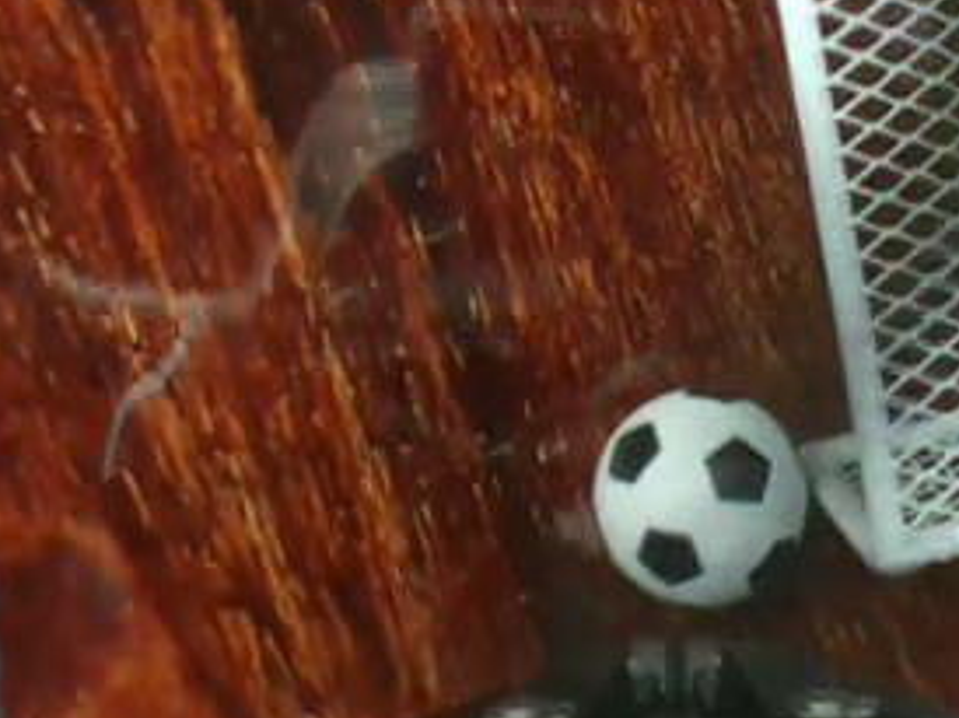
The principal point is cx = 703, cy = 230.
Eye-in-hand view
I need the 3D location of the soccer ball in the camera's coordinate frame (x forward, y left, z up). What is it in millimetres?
[249, 1, -41]
